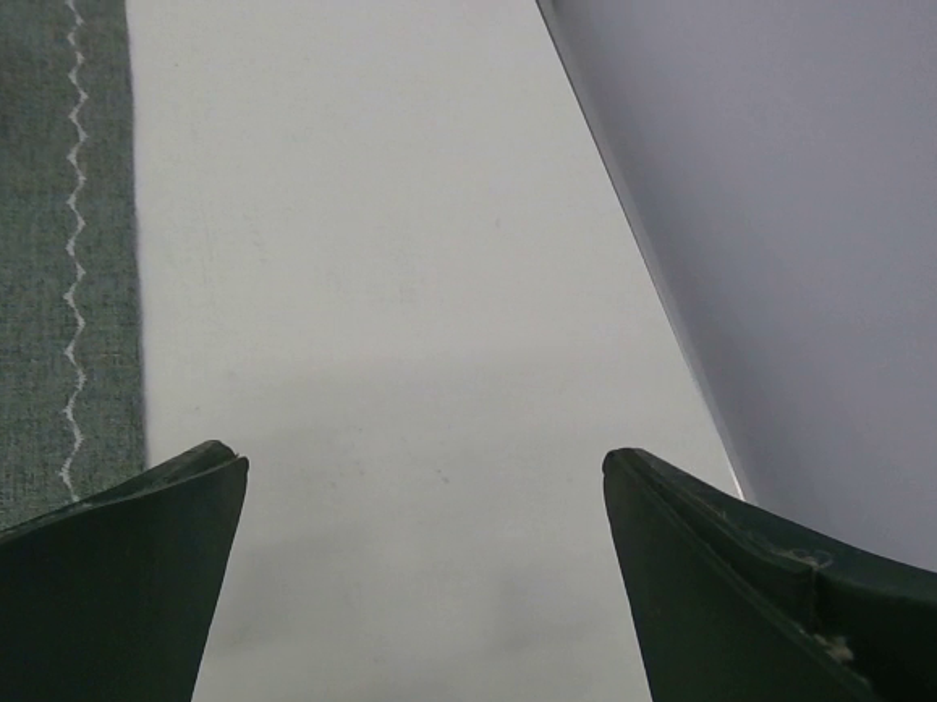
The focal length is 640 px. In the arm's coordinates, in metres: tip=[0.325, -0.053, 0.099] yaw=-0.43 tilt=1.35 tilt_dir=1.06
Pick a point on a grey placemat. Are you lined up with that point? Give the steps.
Grey placemat: pixel (42, 138)
Spot straight below the gripper: (340, 546)
Error right in the picture: about -0.134 m
Error up in the picture: about 0.152 m
Picture right, in the arm's axes = (cos(yaw), sin(yaw)) = (cos(-0.43), sin(-0.43)) = (0.909, -0.417)
Picture up, in the arm's axes = (-sin(yaw), cos(yaw)) = (0.417, 0.909)
Move = error right * picture right + error up * picture up = -0.134 * (0.909, -0.417) + 0.152 * (0.417, 0.909) = (-0.058, 0.194) m
New position = tip + move = (0.325, -0.053) + (-0.058, 0.194) = (0.267, 0.141) m
Distance to move = sqrt((-0.058)^2 + 0.194^2) = 0.202 m
Lined up (within 0.02 m)? 0.202 >= 0.02, so no
